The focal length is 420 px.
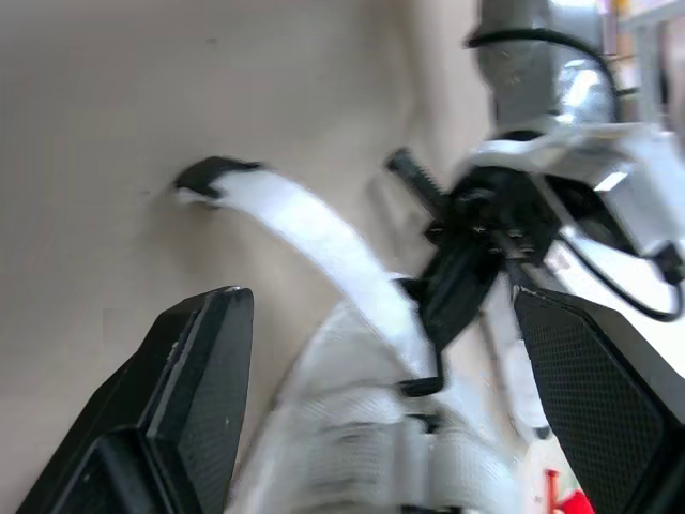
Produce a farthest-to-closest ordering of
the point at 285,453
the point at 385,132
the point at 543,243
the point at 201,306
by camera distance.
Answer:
the point at 385,132
the point at 543,243
the point at 285,453
the point at 201,306

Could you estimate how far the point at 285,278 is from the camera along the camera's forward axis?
0.158m

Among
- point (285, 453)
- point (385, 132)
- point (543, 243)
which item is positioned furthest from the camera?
point (385, 132)

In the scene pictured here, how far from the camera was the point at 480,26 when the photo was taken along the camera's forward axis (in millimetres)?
225

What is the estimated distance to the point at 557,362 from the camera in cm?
8.3

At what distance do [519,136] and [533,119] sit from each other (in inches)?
0.54

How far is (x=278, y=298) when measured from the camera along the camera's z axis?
0.507 ft

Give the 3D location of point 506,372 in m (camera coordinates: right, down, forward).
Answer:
(0.136, 0.095, 0.344)

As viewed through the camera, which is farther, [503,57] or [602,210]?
[503,57]

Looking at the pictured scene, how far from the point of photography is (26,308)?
0.286ft

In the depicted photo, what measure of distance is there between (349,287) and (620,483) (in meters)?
0.076

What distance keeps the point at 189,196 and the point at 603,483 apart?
11.7cm

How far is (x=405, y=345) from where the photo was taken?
12.8cm

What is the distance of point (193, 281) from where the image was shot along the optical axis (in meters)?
0.124

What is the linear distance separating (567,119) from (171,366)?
0.680 feet

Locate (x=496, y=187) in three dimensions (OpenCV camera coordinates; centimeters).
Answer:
(6.8, -3.0, 18.4)

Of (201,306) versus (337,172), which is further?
(337,172)

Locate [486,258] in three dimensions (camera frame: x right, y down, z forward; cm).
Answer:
(6.5, 0.1, 18.8)

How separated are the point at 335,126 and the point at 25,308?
0.487ft

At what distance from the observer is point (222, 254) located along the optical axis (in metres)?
0.134

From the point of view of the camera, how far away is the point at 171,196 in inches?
4.76

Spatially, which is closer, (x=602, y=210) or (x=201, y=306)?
(x=201, y=306)

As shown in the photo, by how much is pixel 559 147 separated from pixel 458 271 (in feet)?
0.210
